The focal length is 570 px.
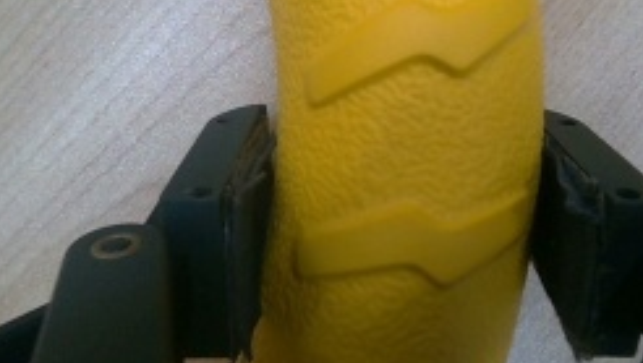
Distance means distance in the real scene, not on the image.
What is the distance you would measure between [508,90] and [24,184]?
0.314ft

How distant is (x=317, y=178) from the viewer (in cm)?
8.1

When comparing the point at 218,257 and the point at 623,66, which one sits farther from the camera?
the point at 623,66

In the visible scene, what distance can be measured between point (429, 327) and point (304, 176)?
0.028m

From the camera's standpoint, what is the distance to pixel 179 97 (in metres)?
0.116

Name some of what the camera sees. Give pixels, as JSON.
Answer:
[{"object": "yellow ring", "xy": [409, 108]}]

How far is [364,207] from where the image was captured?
78 millimetres

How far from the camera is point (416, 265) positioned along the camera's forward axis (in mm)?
78

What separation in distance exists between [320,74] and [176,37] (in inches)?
1.88

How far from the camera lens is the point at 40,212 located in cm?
11.8

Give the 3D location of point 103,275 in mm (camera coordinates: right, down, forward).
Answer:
(-25, 11, 67)

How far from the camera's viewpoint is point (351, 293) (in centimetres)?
8.1

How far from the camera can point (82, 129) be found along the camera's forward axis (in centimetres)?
11.6

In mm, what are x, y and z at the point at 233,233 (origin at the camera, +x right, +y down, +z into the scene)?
(-11, 7, 75)

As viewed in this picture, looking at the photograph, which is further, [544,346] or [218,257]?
[544,346]

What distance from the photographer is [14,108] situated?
114 millimetres

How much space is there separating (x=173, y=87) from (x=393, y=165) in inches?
2.28
